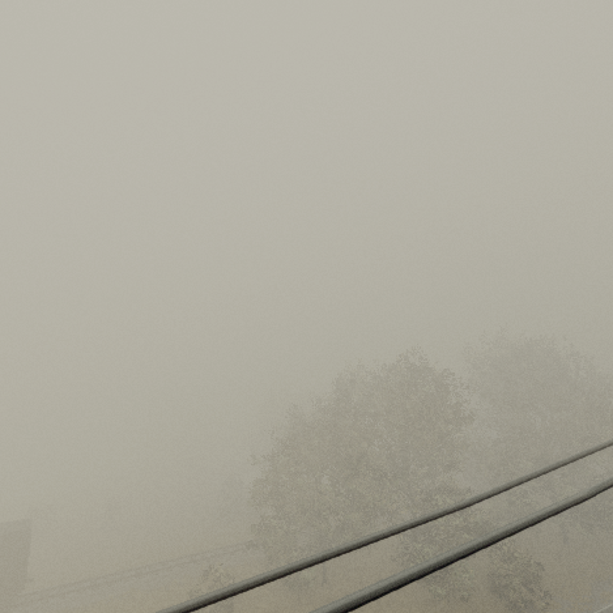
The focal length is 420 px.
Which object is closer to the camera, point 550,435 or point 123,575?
point 123,575

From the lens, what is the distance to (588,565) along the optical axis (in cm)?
3099

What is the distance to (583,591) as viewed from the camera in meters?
27.3

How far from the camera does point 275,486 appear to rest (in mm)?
31375

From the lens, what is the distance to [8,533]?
29.1 m

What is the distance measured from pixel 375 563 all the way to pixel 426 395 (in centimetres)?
1434

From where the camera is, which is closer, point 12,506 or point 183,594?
point 183,594

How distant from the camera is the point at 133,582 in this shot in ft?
106

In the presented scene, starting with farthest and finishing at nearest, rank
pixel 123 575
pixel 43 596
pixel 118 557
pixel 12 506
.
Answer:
1. pixel 12 506
2. pixel 118 557
3. pixel 123 575
4. pixel 43 596

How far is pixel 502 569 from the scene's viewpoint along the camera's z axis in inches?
1012

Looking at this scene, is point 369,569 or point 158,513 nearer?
point 369,569

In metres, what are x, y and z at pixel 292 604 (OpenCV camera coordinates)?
(-0.89, 18.96, 28.01)

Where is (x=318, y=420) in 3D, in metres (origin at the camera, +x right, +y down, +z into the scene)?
(0.87, 8.26, 30.88)

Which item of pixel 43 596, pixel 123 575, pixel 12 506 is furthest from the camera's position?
pixel 12 506
